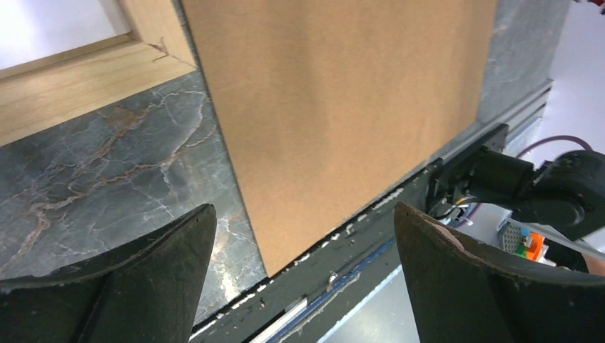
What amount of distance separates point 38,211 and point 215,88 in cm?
8.5

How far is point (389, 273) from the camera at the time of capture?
1.169 feet

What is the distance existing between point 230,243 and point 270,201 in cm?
3.5

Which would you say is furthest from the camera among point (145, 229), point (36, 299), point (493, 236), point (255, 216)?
point (493, 236)

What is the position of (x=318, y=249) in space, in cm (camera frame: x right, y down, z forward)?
(0.9, 6.2, 25.0)

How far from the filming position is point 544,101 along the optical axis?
56.3 centimetres

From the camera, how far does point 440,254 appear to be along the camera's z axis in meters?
0.10

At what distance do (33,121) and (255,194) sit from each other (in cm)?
10.8

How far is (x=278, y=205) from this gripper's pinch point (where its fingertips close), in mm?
54

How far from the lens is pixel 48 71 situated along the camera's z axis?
0.313 ft

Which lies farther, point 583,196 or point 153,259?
point 583,196

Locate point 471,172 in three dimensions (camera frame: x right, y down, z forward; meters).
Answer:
(0.204, 0.000, 0.381)

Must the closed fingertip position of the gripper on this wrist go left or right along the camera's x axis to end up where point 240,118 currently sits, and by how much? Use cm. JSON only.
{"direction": "left", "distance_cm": 3.3}

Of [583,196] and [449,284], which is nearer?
[449,284]

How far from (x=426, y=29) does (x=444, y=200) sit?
0.21 m

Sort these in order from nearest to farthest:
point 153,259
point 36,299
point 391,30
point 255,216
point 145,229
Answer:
point 36,299 < point 153,259 < point 145,229 < point 255,216 < point 391,30

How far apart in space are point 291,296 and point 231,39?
19.4 centimetres

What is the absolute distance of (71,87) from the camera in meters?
0.10

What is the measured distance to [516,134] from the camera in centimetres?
51.5

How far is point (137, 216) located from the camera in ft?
0.47

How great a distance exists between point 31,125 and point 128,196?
0.05 meters

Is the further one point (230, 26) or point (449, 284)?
point (230, 26)

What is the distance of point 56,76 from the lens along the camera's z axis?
0.313 ft

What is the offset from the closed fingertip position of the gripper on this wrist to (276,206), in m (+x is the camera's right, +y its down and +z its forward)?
(-0.018, 0.003, 0.050)

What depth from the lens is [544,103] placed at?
1.868 feet

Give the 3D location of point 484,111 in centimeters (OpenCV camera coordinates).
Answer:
(22.0, -7.5, 38.1)

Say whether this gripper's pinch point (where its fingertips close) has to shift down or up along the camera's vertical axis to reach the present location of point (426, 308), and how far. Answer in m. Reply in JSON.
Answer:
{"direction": "down", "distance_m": 0.029}
